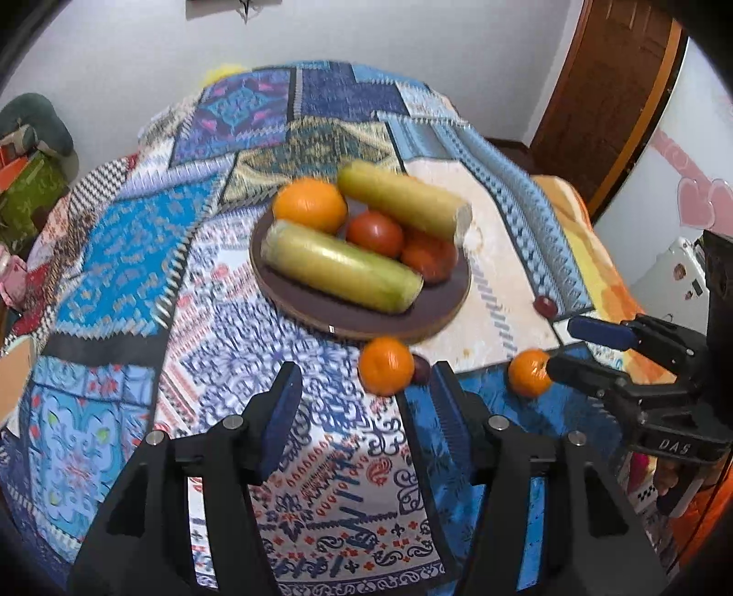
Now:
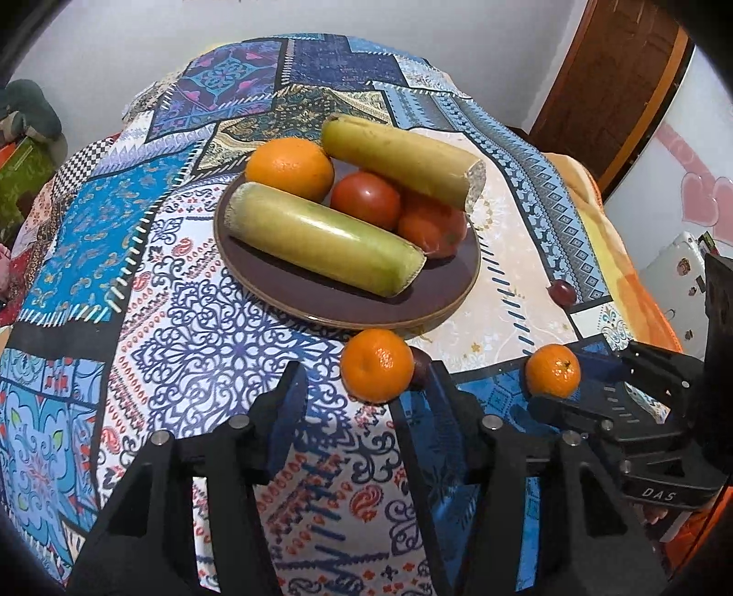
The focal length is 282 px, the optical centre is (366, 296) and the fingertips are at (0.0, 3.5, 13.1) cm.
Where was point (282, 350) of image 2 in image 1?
[311, 355]
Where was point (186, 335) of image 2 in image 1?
[230, 345]
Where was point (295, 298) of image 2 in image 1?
[321, 315]
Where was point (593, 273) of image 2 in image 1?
[577, 287]
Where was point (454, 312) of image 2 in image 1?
[448, 325]
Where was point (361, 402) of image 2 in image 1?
[374, 394]
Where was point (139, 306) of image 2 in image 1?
[184, 321]
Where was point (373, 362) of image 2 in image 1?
[383, 364]
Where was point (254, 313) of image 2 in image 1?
[287, 327]
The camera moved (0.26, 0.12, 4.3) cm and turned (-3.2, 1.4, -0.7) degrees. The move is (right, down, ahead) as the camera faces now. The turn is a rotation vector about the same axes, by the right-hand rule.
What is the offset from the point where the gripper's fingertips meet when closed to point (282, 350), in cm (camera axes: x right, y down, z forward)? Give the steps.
In image 1: (311, 355)
Lens distortion: too large to triangulate
Depth ≈ 14.1 cm
Right of the camera ≈ -4.4 cm
Down from the camera ≈ 2.8 cm
Offset = (right, down, depth) − fingertips = (-4.4, 2.8, 14.1) − (0.0, 3.5, 13.1) = (-4.4, -0.7, 1.0) cm
Would closing now pinch that exact spot? maybe
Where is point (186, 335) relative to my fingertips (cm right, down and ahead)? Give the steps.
In image 1: (230, 345)
Lens distortion: too large to triangulate
Depth ≈ 13.6 cm
Right of the camera ≈ -10.3 cm
Down from the camera ≈ 2.3 cm
Offset = (right, down, depth) − fingertips = (-10.3, 2.3, 13.6) − (0.0, 3.5, 13.1) = (-10.3, -1.2, 0.5) cm
Would closing now pinch that exact spot? no
